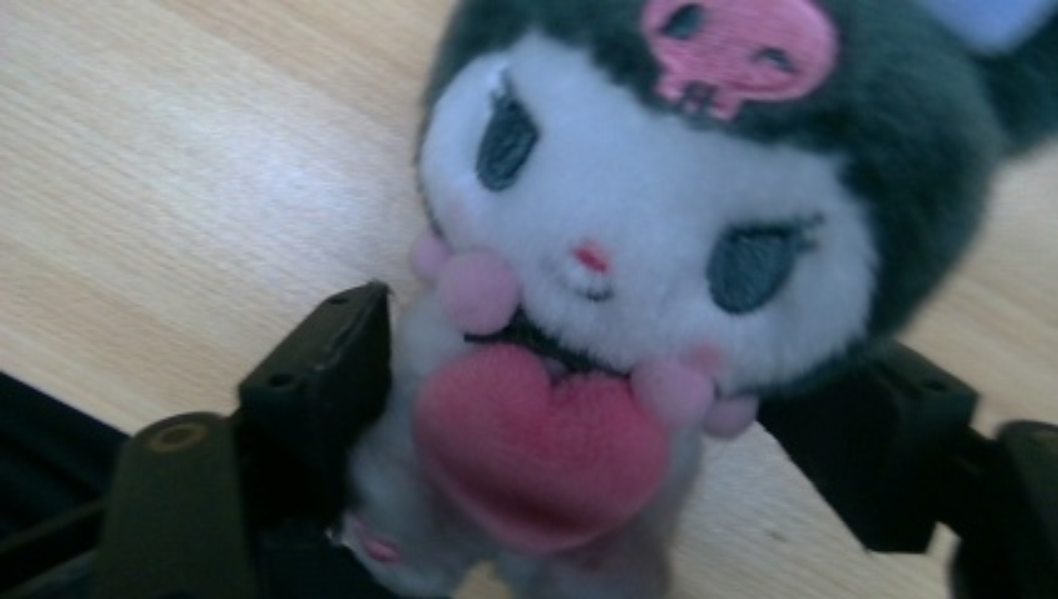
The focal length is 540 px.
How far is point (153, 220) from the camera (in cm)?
11.3
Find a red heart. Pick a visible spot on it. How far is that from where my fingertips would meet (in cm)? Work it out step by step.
Where the fingertips would meet: pixel (570, 330), depth ≈ 11.2 cm
Red heart: pixel (542, 443), depth ≈ 5.5 cm
Ahead = object depth - fingertip depth = 5.5 - 11.2 = -5.7 cm
Right of the fingertips ≈ -0.7 cm
Down from the fingertips ≈ 0.8 cm
Straight-line distance = √(ahead² + right² + down²) = √((-5.7)² + (-0.7)² + 0.8²) = 5.8 cm
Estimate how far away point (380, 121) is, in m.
0.104
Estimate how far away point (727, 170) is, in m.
0.048
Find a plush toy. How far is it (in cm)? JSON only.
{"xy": [650, 250], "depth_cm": 5.1}
